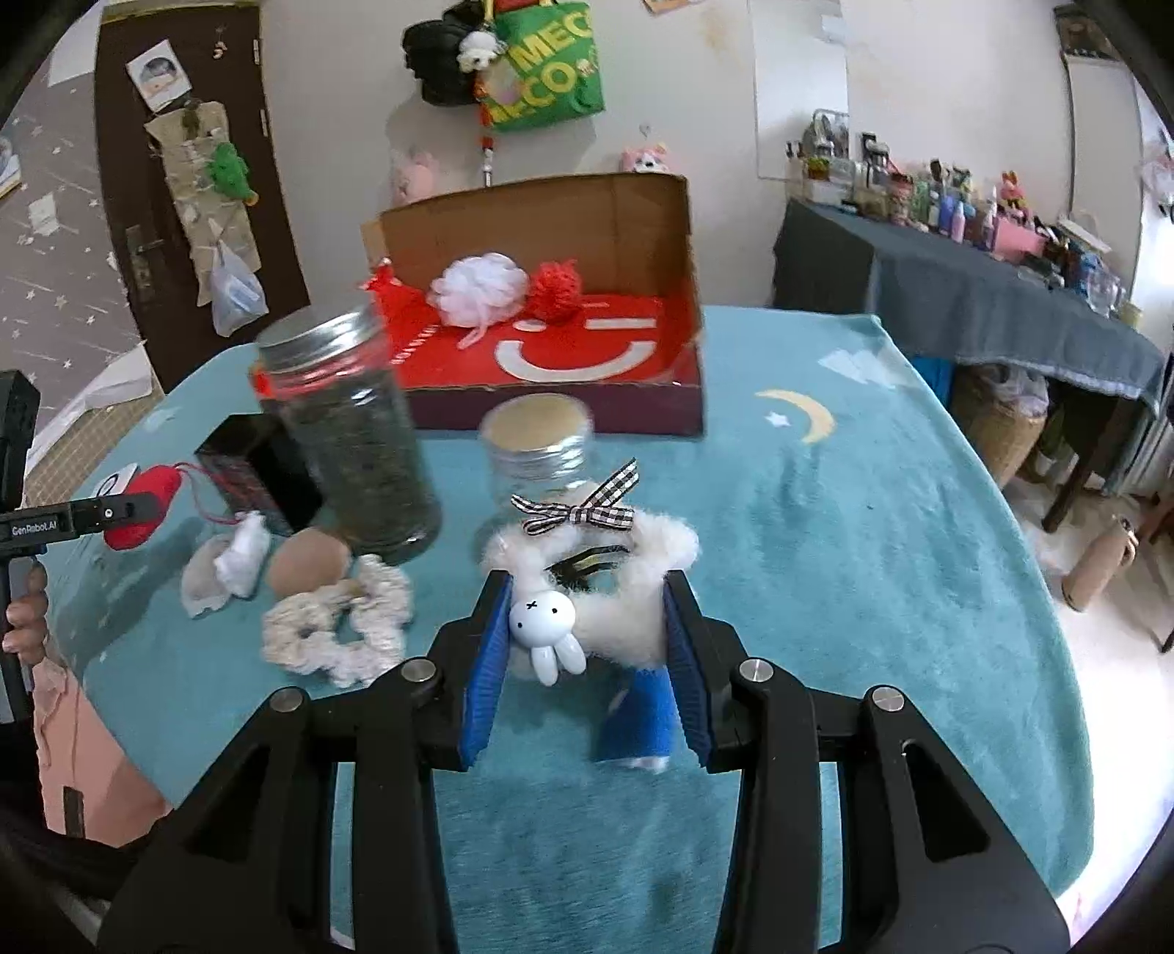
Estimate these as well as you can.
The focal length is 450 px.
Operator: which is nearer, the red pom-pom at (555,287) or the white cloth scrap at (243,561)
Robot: That's the white cloth scrap.
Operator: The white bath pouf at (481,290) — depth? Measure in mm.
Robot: About 409 millimeters from the camera.
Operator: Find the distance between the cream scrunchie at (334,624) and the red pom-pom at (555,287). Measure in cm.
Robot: 34.0 centimeters or so.
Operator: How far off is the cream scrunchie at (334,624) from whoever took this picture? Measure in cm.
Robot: Maybe 17.8 centimeters.
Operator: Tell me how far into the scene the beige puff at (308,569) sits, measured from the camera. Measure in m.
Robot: I'd estimate 0.206 meters.
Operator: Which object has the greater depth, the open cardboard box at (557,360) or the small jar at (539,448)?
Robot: That would be the open cardboard box.
